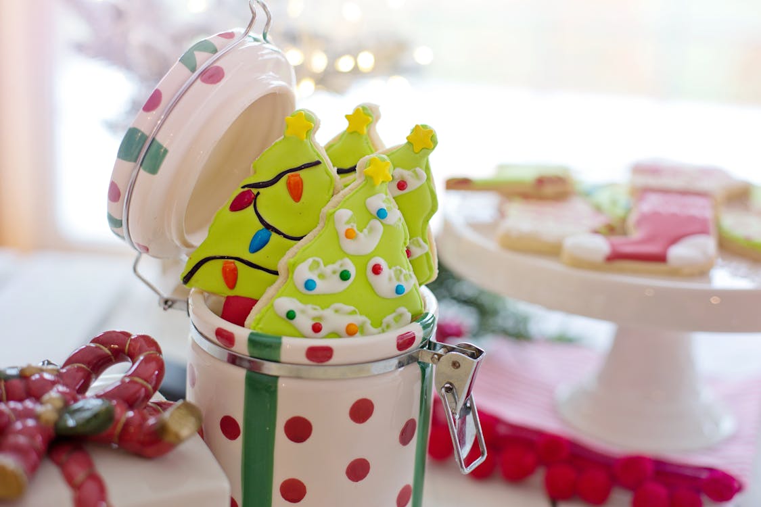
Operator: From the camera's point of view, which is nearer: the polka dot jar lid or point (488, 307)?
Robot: polka dot jar lid
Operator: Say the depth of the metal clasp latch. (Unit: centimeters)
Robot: 55.0
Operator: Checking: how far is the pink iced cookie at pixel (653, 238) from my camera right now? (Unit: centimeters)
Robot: 76.0
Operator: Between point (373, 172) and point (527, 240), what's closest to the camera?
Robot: point (373, 172)
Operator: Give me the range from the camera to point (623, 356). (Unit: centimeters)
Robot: 86.9
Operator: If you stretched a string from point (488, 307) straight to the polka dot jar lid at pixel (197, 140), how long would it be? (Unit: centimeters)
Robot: 52.8
